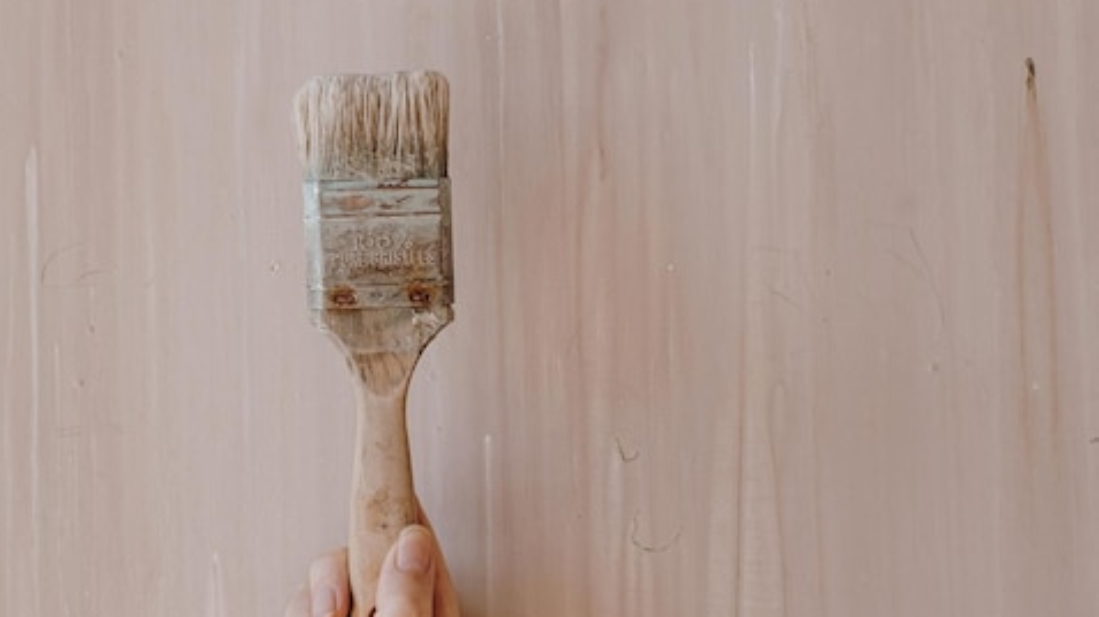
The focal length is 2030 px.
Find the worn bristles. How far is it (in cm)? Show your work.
Position in the image: (374, 127)
Edge pixels: (298, 132), (445, 123)
Size in pixels = sqrt((445 - 298)^2 + (132 - 123)^2) = 147 px
True size: about 4.9 cm
Distance from the camera = focal length * true size / size in pixels = 2030 * 4.9 / 147 = 67.7 cm
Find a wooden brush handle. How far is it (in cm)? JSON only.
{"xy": [379, 493], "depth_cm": 67.0}
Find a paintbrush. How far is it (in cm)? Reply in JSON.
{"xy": [379, 275], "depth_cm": 66.6}
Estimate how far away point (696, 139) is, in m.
0.710
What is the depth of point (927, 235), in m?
0.701
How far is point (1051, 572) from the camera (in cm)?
69.4
